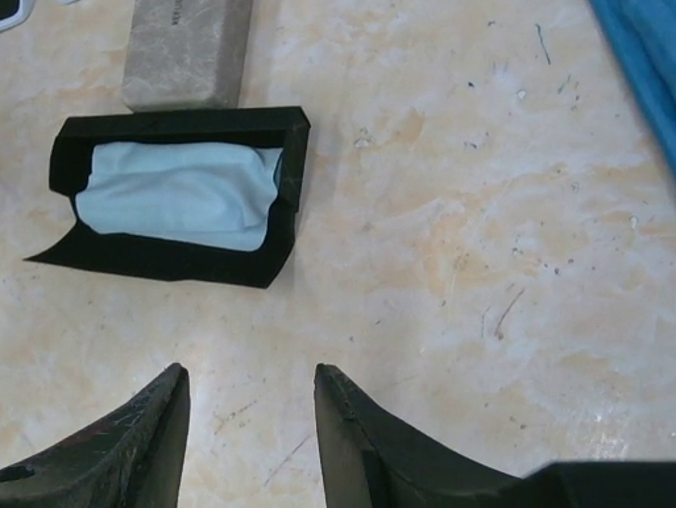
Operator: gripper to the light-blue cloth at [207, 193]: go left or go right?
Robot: left
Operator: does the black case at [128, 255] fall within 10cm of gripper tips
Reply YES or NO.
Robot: NO
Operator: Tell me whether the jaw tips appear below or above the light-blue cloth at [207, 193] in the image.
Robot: below
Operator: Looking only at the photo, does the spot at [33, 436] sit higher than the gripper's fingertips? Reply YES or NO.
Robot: NO
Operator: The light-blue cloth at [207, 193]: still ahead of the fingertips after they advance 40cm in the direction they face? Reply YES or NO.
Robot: NO
